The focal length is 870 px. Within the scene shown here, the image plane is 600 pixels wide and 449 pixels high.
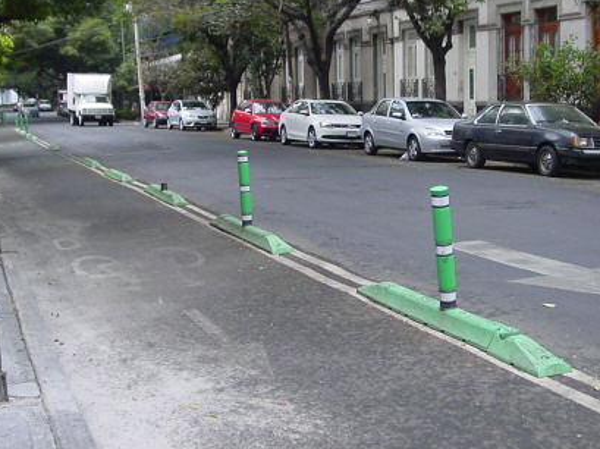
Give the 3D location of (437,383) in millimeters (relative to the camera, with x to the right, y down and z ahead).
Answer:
(843, 970, 5337)

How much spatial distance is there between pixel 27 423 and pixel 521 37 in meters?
26.1

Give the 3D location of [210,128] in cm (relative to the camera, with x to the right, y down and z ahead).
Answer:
(-454, -488, 4395)

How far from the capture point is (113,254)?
9.82 meters

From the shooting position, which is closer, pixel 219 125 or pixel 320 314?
pixel 320 314

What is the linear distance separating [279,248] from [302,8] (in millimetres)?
23108

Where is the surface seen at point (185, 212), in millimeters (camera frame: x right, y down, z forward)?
(-1691, -188, 12886)

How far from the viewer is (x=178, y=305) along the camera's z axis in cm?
745

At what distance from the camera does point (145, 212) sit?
510 inches

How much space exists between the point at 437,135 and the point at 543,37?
856 cm

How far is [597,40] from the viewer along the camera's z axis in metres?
24.5

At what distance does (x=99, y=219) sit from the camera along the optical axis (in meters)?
12.4

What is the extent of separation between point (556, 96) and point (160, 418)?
1751cm

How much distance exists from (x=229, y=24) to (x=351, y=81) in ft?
20.2

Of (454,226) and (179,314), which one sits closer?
(179,314)

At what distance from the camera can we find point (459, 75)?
31444 millimetres

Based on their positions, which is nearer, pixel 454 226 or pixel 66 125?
pixel 454 226

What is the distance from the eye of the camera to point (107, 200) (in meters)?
14.5

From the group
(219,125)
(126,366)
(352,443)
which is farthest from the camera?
(219,125)

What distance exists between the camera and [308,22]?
99.4 ft

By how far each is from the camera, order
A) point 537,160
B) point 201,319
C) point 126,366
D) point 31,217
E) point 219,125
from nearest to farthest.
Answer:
point 126,366, point 201,319, point 31,217, point 537,160, point 219,125

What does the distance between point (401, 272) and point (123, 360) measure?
127 inches

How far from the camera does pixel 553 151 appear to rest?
16777 millimetres
